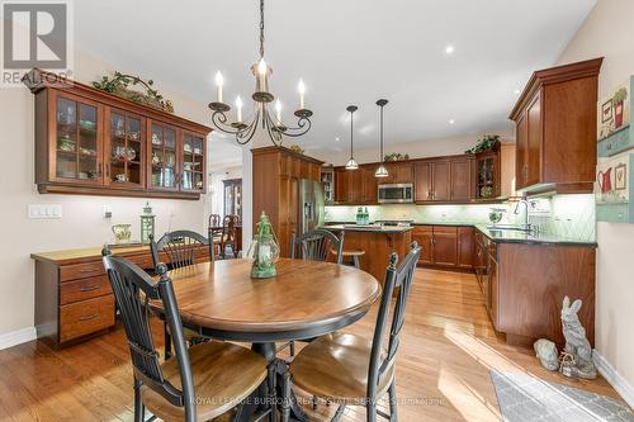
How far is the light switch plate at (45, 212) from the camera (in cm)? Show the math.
Edge pixels: (28, 211), (62, 211)
Real size ≈ 31.5 cm
Size in the image = 62 − 28 = 34 px
Focal length ≈ 270 px
Distance = focal length × real size / size in the image = 270 × 31.5 / 34 = 250.1 cm
